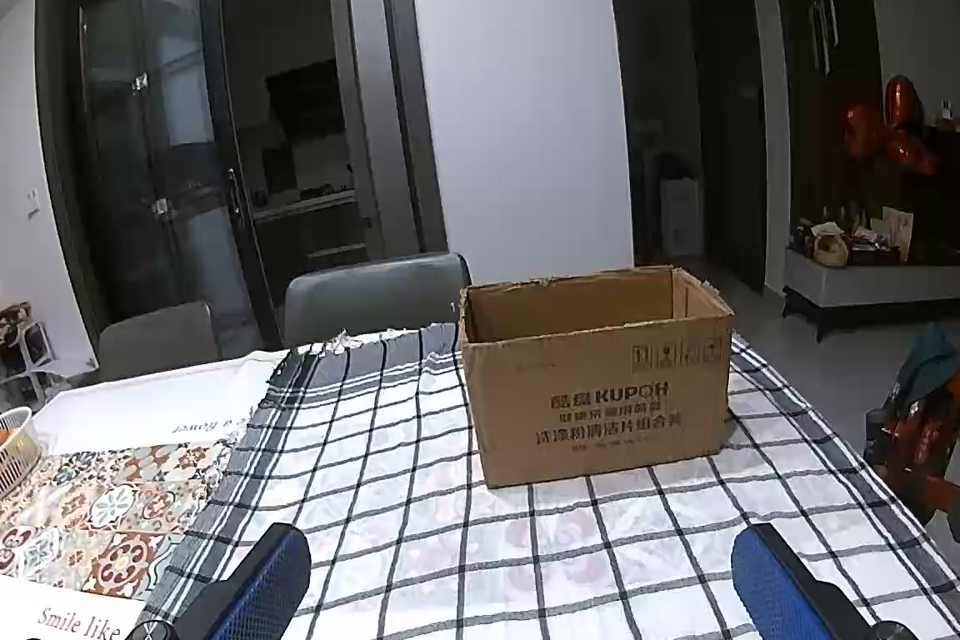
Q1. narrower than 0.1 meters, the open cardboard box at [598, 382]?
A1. nope

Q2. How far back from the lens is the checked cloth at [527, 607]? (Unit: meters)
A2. 0.341 meters from the camera.

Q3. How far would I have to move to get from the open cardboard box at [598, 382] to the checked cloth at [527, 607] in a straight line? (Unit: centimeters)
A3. Somewhere around 18.2 centimeters.

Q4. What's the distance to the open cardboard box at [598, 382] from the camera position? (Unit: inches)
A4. That's 16.0 inches.

